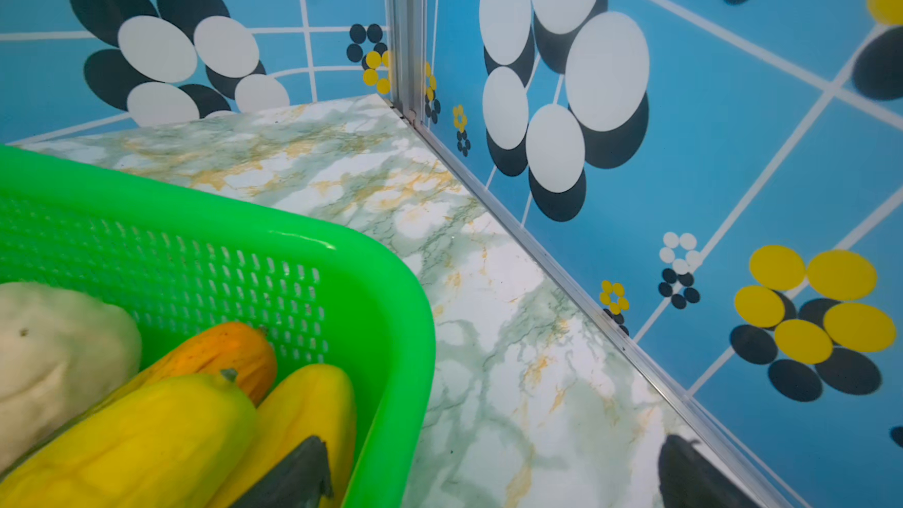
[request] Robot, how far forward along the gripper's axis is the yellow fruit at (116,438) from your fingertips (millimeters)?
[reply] 8 mm.
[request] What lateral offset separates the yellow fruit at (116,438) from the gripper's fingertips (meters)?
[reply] Left by 0.114 m.
